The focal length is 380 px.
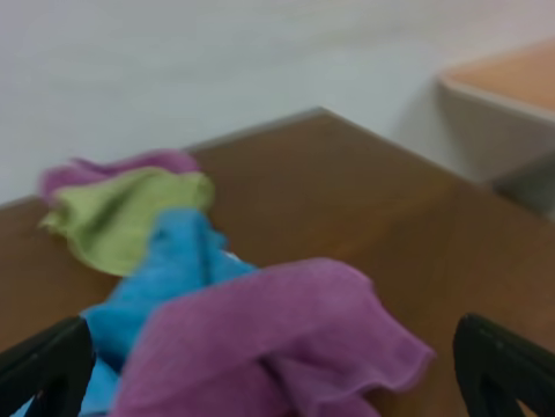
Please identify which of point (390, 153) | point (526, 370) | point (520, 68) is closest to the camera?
point (526, 370)

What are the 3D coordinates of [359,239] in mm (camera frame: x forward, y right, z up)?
(445, 96, -36)

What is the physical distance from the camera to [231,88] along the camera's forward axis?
2.085 ft

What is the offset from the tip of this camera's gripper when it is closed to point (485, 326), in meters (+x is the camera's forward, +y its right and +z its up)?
(-0.009, 0.050, 0.008)

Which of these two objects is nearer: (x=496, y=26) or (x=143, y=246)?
(x=143, y=246)

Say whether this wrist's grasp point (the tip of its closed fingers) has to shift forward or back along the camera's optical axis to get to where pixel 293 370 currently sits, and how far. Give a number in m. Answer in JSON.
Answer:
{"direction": "forward", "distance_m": 0.184}

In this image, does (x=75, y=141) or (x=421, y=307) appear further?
(x=75, y=141)

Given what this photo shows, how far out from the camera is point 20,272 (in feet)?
1.36

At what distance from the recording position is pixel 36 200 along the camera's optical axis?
20.81 inches

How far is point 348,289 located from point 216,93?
1.425ft

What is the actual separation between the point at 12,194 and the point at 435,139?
94.7 centimetres

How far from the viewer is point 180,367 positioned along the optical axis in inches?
9.98

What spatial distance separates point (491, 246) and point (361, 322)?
0.670 feet

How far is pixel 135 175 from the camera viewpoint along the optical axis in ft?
1.40

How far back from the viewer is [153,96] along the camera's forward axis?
1.884ft

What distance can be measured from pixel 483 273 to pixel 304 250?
0.19 meters

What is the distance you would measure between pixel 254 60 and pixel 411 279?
43.9cm

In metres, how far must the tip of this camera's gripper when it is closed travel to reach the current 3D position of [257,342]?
0.20

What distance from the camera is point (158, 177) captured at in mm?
444

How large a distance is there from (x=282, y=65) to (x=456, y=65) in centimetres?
48.8

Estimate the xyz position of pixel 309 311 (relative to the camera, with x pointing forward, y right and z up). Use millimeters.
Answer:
(307, 26, -83)

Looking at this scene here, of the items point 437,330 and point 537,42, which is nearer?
point 437,330

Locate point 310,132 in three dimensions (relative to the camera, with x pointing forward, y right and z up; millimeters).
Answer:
(680, 59, 137)

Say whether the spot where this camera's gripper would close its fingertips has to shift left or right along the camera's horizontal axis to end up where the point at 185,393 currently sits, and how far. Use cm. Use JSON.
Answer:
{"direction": "left", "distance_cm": 5.9}

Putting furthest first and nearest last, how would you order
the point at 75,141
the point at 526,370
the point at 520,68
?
the point at 520,68 > the point at 75,141 > the point at 526,370

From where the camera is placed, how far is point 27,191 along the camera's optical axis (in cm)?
54.3

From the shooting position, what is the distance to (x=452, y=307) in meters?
0.36
